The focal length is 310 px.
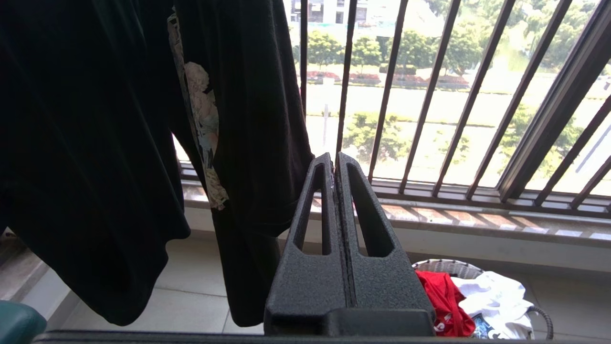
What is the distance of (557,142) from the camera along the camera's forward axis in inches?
39.76

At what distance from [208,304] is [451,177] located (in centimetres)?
102.9

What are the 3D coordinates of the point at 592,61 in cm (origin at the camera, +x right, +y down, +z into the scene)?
(76.1, -29.9, 81.5)

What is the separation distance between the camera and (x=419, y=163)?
1.125 meters

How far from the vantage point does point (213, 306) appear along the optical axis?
116.9cm

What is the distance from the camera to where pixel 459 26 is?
2.610ft

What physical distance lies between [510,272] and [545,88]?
2.527 feet

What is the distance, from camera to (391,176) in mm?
1188

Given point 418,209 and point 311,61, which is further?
point 418,209

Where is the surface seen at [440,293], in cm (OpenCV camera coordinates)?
(34.0, 29.4, 77.0)

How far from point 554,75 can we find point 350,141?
61.3cm

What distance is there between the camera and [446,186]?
1.179 m

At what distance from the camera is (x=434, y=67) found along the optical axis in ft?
2.841

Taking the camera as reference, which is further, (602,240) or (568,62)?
(602,240)

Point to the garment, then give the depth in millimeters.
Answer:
(442, 301), 752 millimeters

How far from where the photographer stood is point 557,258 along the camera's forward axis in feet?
3.860

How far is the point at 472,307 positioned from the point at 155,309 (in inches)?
42.05
